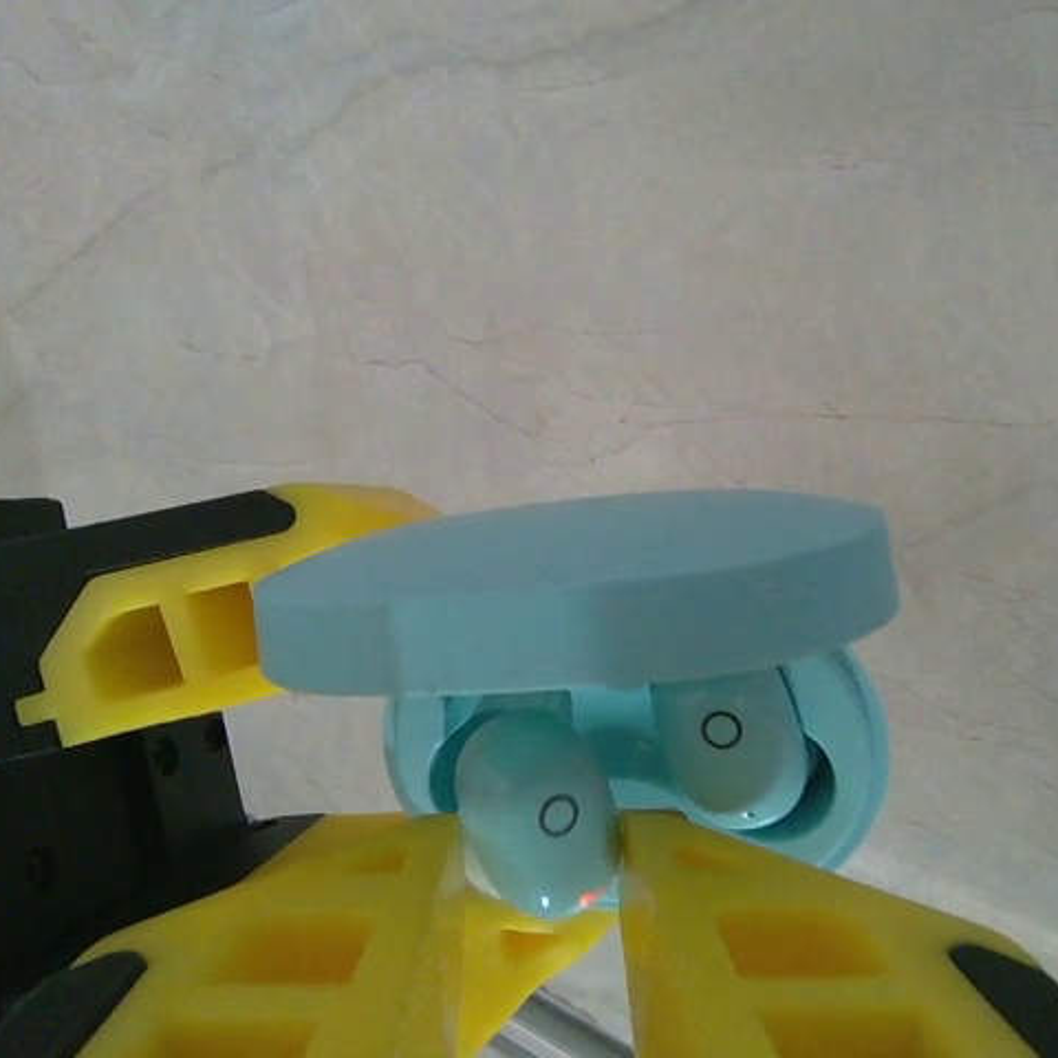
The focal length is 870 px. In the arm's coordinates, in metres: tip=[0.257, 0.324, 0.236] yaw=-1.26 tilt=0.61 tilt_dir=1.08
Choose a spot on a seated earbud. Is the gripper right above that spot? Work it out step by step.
Seated earbud: pixel (724, 739)
Going straight down, the gripper lands at: (539, 858)
Error right in the picture ≈ 0.019 m
Error up in the picture ≈ 0.013 m
Picture right, in the arm's axes = (cos(yaw), sin(yaw)) = (cos(-1.26), sin(-1.26)) = (0.306, -0.952)
Picture up, in the arm's axes = (-sin(yaw), cos(yaw)) = (0.952, 0.306)
Move = error right × picture right + error up × picture up = 0.019 × (0.306, -0.952) + 0.013 × (0.952, 0.306) = (0.018, -0.014) m
Target = tip + move = (0.257, 0.324) + (0.018, -0.014) = (0.275, 0.310) m
Distance to move = √(0.018² + (-0.014)²) = 0.023 m
Lined up (within 0.02 m)? 0.023 ≥ 0.02, so no
